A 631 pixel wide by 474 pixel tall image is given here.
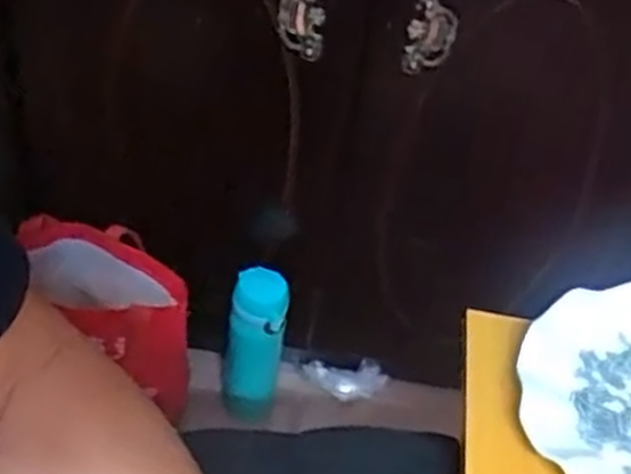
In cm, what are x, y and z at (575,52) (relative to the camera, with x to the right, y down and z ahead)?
(22.6, -16.1, 77.7)

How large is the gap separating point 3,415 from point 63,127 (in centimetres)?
66.1

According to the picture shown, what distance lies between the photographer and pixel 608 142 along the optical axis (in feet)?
2.796

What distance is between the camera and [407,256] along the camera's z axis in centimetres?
101.8

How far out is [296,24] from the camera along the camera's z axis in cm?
77.9

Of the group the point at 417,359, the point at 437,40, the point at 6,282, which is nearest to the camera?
the point at 6,282

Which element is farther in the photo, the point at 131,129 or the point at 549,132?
the point at 131,129

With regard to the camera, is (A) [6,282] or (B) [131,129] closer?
(A) [6,282]

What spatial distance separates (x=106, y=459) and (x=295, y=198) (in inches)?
25.26

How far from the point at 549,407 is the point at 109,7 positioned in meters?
0.575

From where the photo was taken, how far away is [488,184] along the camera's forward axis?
3.045ft

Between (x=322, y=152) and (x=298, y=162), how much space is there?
3.5 cm

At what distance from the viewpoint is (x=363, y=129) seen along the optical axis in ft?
2.968

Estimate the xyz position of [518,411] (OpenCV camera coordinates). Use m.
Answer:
(0.118, 0.101, 0.526)

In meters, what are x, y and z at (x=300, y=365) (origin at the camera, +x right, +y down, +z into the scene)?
(-0.021, 0.163, 1.129)

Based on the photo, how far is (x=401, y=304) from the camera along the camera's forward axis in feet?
3.463

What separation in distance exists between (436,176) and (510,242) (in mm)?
115

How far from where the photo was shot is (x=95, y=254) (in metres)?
0.951

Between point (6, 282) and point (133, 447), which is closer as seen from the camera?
point (6, 282)

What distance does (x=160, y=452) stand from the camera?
392 mm

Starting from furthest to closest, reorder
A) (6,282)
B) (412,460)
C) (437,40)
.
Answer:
(437,40) > (412,460) > (6,282)

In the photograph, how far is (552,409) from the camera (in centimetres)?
52.8

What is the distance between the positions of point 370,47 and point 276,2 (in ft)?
0.323
